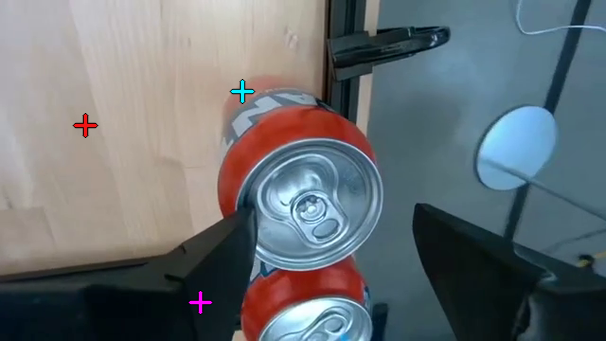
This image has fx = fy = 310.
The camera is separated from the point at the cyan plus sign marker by 8 inches.
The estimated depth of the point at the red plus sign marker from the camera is 8 inches.
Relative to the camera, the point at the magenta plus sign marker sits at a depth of 3 inches.
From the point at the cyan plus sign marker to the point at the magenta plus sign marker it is 6 inches.
